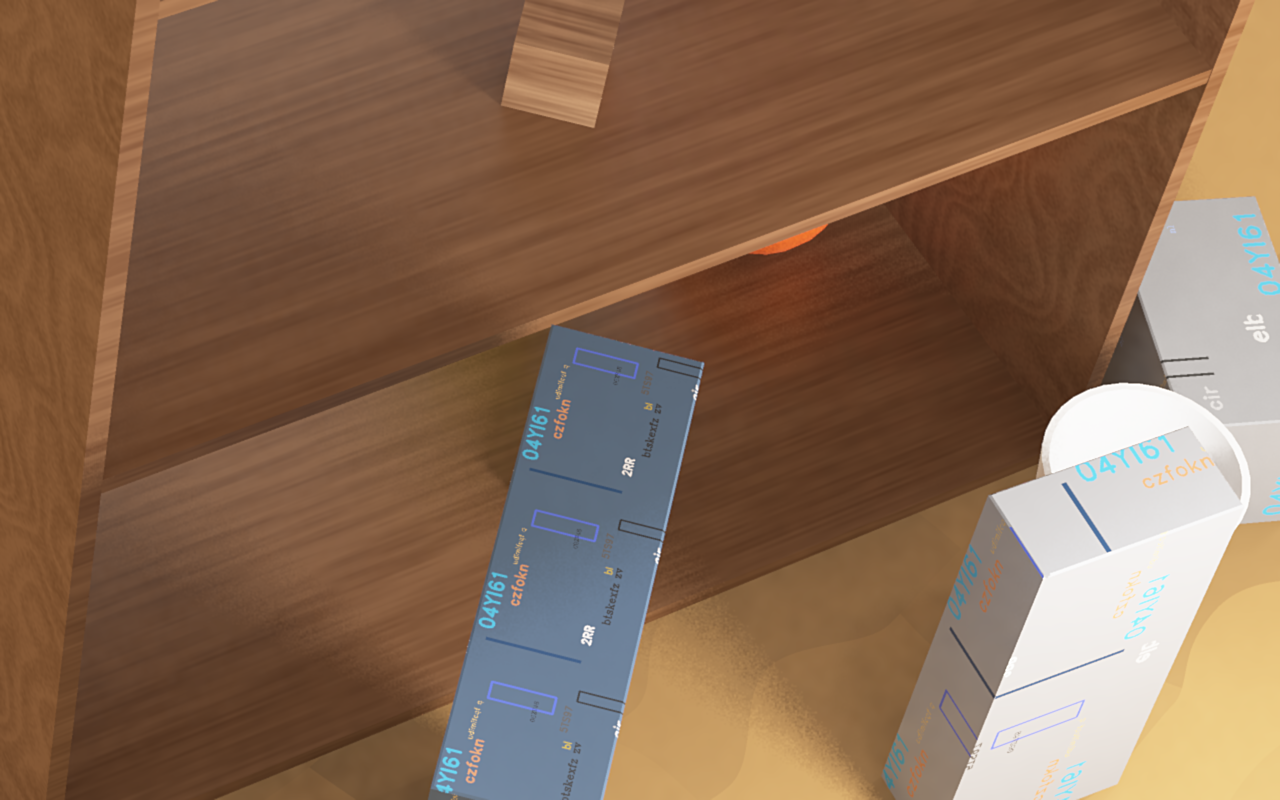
**Question:** The box at [1064, 626] and the cube at [562, 58]: distance?
A: 28 centimeters
B: 13 centimeters
**Answer:** A

**Question:** From this vantage point, how far off is the cube at [562, 58]?
A: 34 centimeters
B: 357 centimeters
C: 75 centimeters
D: 164 centimeters
**Answer:** D

**Question:** What's the range from the camera to point [1017, 209]?
A: 402 centimeters
B: 854 centimeters
C: 189 centimeters
**Answer:** C

**Question:** Is the box at [1064, 626] less than 100 centimeters away from where the picture was taken?
A: Yes
B: No
**Answer:** B

**Question:** Which is further off, point [929, 759] or point [520, 466]?
A: point [929, 759]
B: point [520, 466]
**Answer:** A

**Question:** Identify the one closer to the camera: point [181, 386] or point [231, 449].
A: point [181, 386]
B: point [231, 449]
**Answer:** A

**Question:** Distance of point [1169, 422] from the lens?
A: 264 centimeters
B: 381 centimeters
C: 182 centimeters
D: 126 centimeters
**Answer:** C

**Question:** How far into the scene is point [410, 699], counting from the camera?
A: 274 centimeters
B: 418 centimeters
C: 638 centimeters
D: 179 centimeters
**Answer:** D

